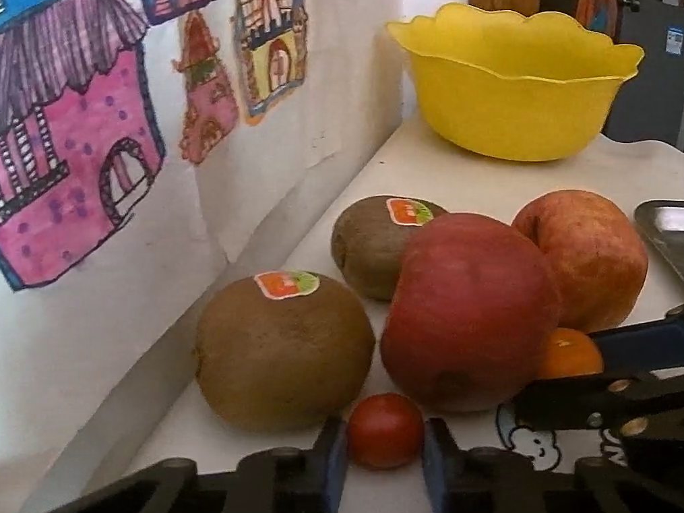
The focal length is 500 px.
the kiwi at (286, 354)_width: 6.1 centimetres
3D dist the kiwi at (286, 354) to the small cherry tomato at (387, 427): 3.9 centimetres
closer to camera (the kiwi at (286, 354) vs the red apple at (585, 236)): the kiwi
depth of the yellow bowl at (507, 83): 32.1 centimetres
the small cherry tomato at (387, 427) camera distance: 15.2 centimetres
